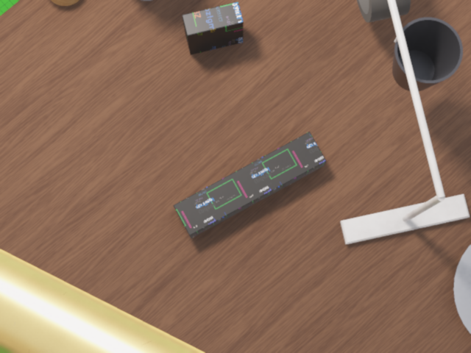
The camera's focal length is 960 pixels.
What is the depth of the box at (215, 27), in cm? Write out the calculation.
Real span: about 7.2 cm
Endpoints: (185, 35), (242, 21)
Apparent span = sqrt((242 - 185)^2 + (35 - 21)^2) = 59 px
Depth = focal length * real span / apparent span = 960 * 7.2 / 59 = 117.2 cm
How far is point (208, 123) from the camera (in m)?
1.243
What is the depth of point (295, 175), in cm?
119.1
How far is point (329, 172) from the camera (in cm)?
123.3
